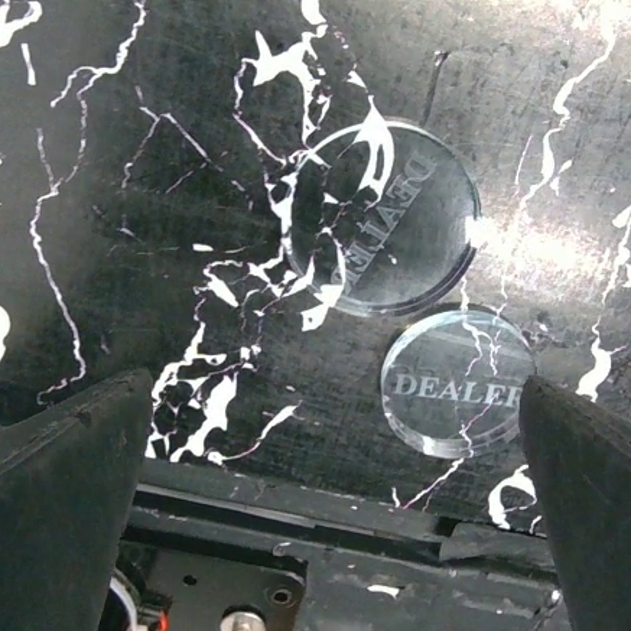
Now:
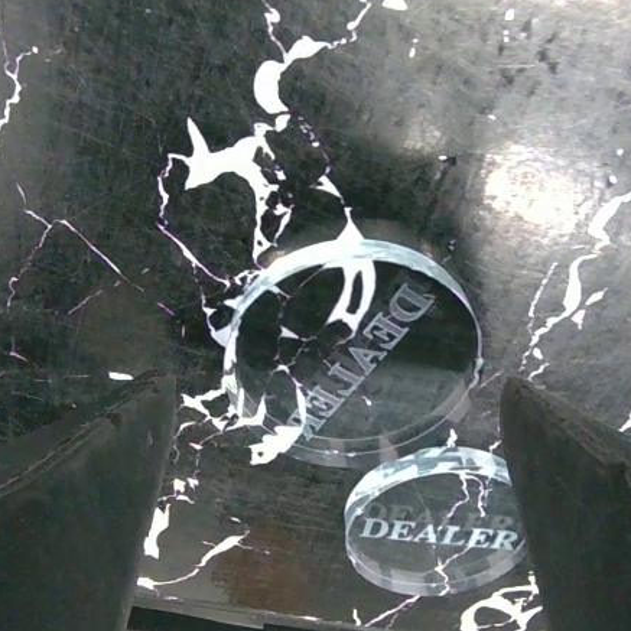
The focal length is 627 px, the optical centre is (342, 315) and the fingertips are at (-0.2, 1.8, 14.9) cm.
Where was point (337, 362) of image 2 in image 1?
[367, 221]
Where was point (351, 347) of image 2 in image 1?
[378, 207]
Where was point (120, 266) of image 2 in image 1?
[206, 150]
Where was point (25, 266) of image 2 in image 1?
[137, 153]
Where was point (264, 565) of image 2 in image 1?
[315, 437]
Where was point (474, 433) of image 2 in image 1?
[481, 291]
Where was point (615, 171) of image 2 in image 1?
[567, 57]
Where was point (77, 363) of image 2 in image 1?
[170, 236]
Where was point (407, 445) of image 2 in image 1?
[428, 302]
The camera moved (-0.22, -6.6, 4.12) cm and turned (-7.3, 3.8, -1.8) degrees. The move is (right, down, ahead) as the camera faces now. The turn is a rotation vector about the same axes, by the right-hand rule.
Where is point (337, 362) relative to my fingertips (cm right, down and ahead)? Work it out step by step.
Same point in image 1: (367, 221)
Lens distortion: small
Corrected for the turn = (367, 221) rotated by (7.3, -3.8, 1.8) degrees = (330, 138)
Shift in y = 138 − 362 = -224 px
Pixels from centre = 138 − 315 = -177 px
Depth = (focal length × move down − pixels from centre × move ahead) / shift = (627 × (-6.6) − (-177) × 4.12) / (-224) = (-4138.2 − (-729.24)) / (-224) = -3408.96 / (-224) = 15.2 cm
Right of the camera = (x − centre x) × depth / focal length = (337 − 342) × 15.2 / 627 = -0.1 cm
Down from the camera = (y − centre y) × depth / focal length = (362 − 315) × 15.2 / 627 = 1.1 cm
Offset = (right, down, depth) − fingertips = (-0.1, 1.1, 15.2) − (-0.2, 1.8, 14.9) = (0.1, -0.7, 0.3) cm
Is that point where the fingertips would close? maybe
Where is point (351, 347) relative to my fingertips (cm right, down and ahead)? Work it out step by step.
Same point in image 1: (378, 207)
Lens distortion: small
Corrected for the turn = (378, 207) rotated by (7.3, -3.8, 1.8) degrees = (342, 123)
Shift in y = 123 − 347 = -224 px
Pixels from centre = 123 − 315 = -192 px
Depth = (focal length × move down − pixels from centre × move ahead) / shift = (627 × (-6.6) − (-192) × 4.12) / (-224) = (-4138.2 − (-791.04)) / (-224) = -3347.16 / (-224) = 14.9 cm
Right of the camera = (x − centre x) × depth / focal length = (351 − 342) × 14.9 / 627 = 0.2 cm
Down from the camera = (y − centre y) × depth / focal length = (347 − 315) × 14.9 / 627 = 0.8 cm
Offset = (right, down, depth) − fingertips = (0.2, 0.8, 14.9) − (-0.2, 1.8, 14.9) = (0.4, -1.0, 0.0) cm
Is that point where the fingertips would close? maybe
